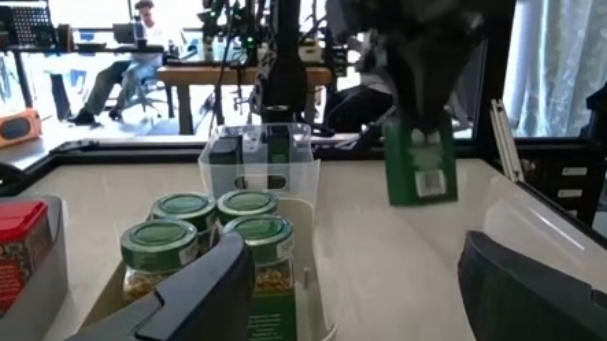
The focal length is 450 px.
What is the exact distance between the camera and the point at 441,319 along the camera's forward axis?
1.288ft

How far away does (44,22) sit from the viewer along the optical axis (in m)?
2.863

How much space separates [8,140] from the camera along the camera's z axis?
8.660ft

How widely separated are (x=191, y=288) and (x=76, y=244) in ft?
1.665

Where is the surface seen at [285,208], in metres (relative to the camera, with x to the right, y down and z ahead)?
(-0.016, 0.035, 0.401)

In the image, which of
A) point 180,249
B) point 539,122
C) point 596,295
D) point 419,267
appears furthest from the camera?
point 539,122

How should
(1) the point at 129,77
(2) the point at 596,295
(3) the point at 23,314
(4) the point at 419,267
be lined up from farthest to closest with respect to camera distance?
(1) the point at 129,77 → (4) the point at 419,267 → (3) the point at 23,314 → (2) the point at 596,295

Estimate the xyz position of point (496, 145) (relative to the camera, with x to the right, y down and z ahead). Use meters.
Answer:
(0.349, -0.044, 0.792)

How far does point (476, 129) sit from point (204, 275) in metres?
0.808

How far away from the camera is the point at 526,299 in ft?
0.245

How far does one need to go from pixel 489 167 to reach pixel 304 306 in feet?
1.761

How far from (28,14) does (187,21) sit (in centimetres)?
101.7

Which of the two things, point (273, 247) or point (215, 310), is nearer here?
point (215, 310)

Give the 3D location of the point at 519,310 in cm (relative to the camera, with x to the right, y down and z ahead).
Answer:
(3.8, 2.5, 7.7)

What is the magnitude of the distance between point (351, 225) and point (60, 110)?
10.429 feet

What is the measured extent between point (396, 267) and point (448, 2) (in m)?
0.270

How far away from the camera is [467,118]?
0.818m

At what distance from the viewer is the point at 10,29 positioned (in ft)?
9.291

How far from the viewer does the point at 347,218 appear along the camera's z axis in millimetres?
588

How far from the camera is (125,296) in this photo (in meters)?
0.275

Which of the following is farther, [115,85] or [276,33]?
[115,85]

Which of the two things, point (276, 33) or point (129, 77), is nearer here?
point (276, 33)

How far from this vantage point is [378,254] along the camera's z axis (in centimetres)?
50.3
